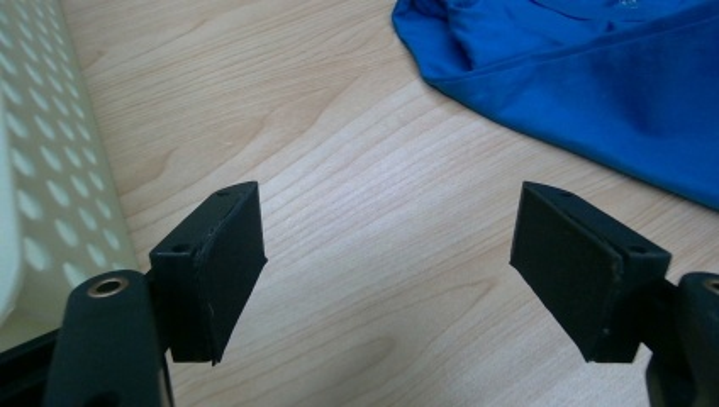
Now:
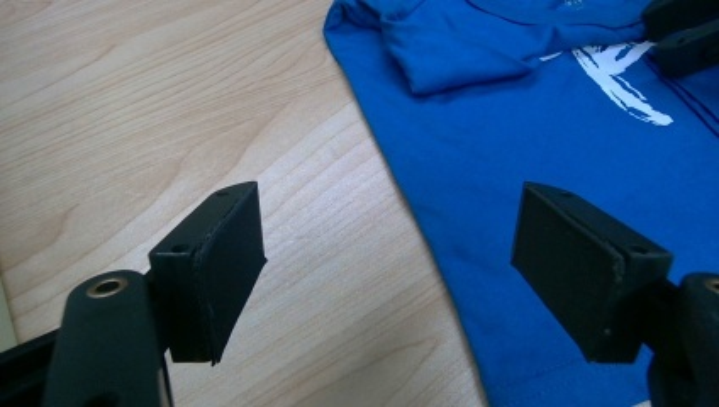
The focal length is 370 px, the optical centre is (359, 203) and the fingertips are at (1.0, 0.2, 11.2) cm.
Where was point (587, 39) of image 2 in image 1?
[640, 34]
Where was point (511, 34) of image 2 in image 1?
[566, 27]
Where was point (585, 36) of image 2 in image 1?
[640, 29]
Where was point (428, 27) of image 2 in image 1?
[492, 16]
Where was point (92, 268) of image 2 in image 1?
[189, 200]
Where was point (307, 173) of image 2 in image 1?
[376, 136]
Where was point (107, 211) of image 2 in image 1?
[202, 154]
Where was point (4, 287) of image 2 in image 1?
[120, 208]
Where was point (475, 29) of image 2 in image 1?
[533, 20]
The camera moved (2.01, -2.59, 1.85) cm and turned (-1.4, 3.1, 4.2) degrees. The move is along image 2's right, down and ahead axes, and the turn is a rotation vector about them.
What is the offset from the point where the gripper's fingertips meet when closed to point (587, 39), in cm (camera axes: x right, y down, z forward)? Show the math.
Same point in image 1: (640, 34)
Lens distortion: small
Without the rotation = (640, 34) rotated by (1.4, -3.1, -4.2) degrees = (600, 11)
Parallax in y = 11 - 39 = -28 px
Pixels from centre = 11 - 203 = -192 px
Depth = (focal length * move down - pixels from centre * move ahead) / parallax = (370 * (-2.59) - (-192) * 1.85) / (-28) = (-958.3 - (-355.2)) / (-28) = -603.1 / (-28) = 21.5 cm
Right of the camera ≈ 13.4 cm
Down from the camera ≈ -9.7 cm
From the fingertips = (right, down, depth) - fingertips = (13.4, -9.7, 21.5) - (1.0, 0.2, 11.2) = (12.4, -9.9, 10.3) cm
Between the fingers? no
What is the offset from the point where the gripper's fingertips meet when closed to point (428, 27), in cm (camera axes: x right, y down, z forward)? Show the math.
Same point in image 1: (492, 16)
Lens distortion: small
Without the rotation = (492, 16) rotated by (1.4, -3.1, -4.2) degrees = (457, -1)
Parallax in x = 457 - 428 = 29 px
Pixels from centre = 457 - 359 = 98 px
Depth = (focal length * move right - pixels from centre * move ahead) / parallax = (370 * 2.01 - 98 * 1.85) / 29 = (743.7 - 181.3) / 29 = 562.4 / 29 = 19.4 cm
Right of the camera = (x - centre x) * depth / focal length = (428 - 359) * 19.4 / 370 = 3.6 cm
Down from the camera = (y - centre y) * depth / focal length = (27 - 203) * 19.4 / 370 = -9.2 cm
From the fingertips = (right, down, depth) - fingertips = (3.6, -9.2, 19.4) - (1.0, 0.2, 11.2) = (2.6, -9.4, 8.2) cm
Between the fingers? no
